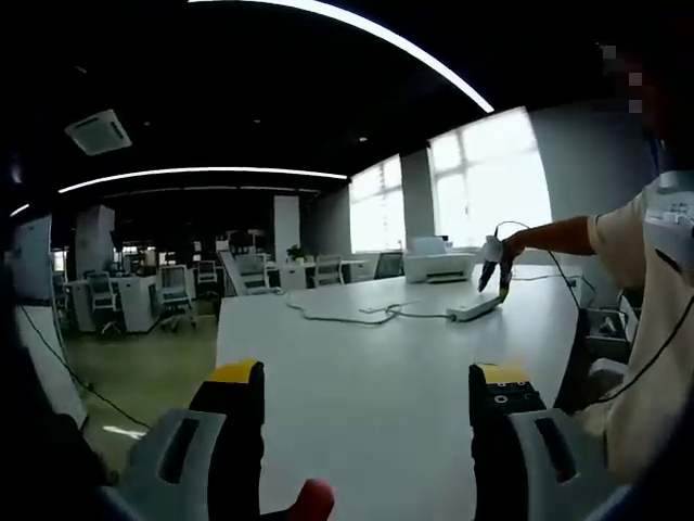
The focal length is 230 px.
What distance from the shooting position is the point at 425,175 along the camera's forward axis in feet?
11.12

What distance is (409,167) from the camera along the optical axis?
143.97 inches

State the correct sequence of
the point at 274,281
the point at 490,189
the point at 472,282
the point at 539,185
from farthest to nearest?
1. the point at 274,281
2. the point at 490,189
3. the point at 539,185
4. the point at 472,282

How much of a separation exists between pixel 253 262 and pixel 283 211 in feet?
10.51

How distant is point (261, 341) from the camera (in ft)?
1.56

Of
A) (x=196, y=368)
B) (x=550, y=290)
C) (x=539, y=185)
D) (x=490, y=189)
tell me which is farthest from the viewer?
(x=490, y=189)

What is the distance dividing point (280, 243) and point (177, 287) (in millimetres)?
3384

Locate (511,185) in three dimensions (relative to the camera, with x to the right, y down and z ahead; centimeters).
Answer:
(189.2, -96.2, 231.7)

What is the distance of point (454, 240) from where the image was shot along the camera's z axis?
122.84 inches

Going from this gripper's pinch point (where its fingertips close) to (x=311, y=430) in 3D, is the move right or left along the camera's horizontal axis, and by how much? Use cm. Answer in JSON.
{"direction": "left", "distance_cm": 5.3}

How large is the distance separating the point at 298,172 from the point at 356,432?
4549 millimetres

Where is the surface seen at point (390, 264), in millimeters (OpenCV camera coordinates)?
(410, 44, 3189)

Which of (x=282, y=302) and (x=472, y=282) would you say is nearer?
(x=282, y=302)

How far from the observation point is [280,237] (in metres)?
5.74

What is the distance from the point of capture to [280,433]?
18.7cm

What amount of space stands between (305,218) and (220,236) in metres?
2.57

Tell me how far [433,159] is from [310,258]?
269.7 cm

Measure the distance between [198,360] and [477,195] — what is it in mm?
3887

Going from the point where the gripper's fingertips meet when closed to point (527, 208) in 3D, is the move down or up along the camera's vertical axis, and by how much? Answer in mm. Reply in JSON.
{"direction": "up", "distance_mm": 683}

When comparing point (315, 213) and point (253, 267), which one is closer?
point (253, 267)

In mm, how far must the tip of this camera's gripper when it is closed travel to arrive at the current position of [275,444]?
171

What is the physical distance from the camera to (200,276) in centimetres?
424.9

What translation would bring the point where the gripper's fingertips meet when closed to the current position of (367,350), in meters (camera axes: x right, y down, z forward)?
(0.013, 0.128, 0.309)

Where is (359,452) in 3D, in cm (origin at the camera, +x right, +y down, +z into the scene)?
(-0.2, 18.8, 16.6)

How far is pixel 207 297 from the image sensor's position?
4.43 meters

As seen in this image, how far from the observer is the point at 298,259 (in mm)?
3879
